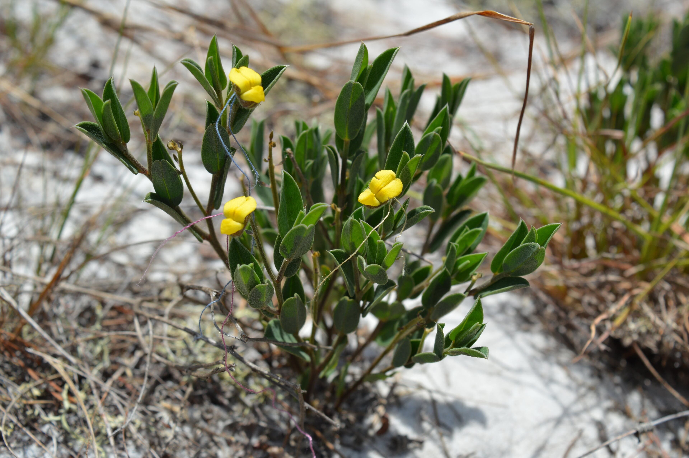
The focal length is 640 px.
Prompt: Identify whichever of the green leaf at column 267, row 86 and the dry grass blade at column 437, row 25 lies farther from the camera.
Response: Of the green leaf at column 267, row 86 and the dry grass blade at column 437, row 25, the one with the larger depth is the dry grass blade.

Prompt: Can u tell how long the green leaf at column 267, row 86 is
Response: Measured end to end, the green leaf at column 267, row 86 is approximately 0.9 inches.

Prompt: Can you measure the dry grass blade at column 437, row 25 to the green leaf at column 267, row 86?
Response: Between the dry grass blade at column 437, row 25 and the green leaf at column 267, row 86, the distance is 3.2 inches.

